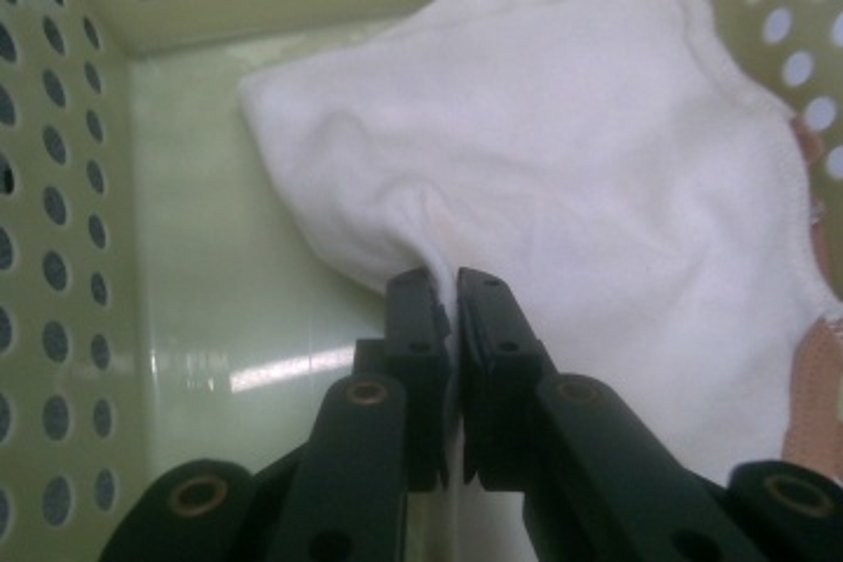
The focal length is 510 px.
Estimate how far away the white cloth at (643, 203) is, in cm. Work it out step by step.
Real span ≈ 14.4 cm
Edges: (362, 44), (841, 315)
Apparent span = sqrt((841 - 362)^2 + (315 - 44)^2) = 550 px
Distance = focal length * real span / apparent span = 510 * 14.4 / 550 = 13.4 cm
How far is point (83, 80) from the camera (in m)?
0.130
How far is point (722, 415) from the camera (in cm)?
11.1
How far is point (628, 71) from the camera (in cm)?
14.9
